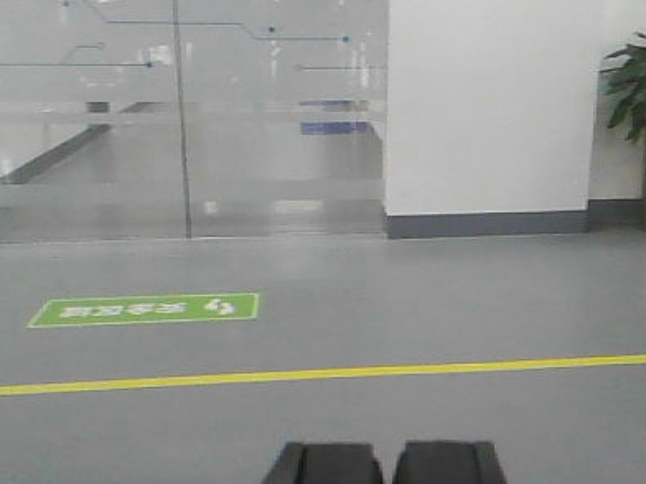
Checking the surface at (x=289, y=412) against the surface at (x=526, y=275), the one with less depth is the surface at (x=289, y=412).
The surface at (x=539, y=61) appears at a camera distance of 12 ft.
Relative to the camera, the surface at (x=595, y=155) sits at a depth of 13 ft.
